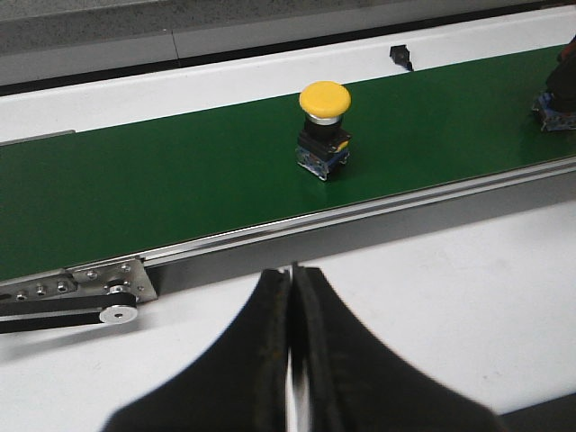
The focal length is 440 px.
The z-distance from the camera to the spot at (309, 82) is 569 mm.
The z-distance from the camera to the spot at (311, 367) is 77 mm.
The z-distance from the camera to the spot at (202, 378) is 67 mm.
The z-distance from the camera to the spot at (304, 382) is 89 mm.
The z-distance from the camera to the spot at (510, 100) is 426 mm.
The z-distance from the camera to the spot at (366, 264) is 402 mm.
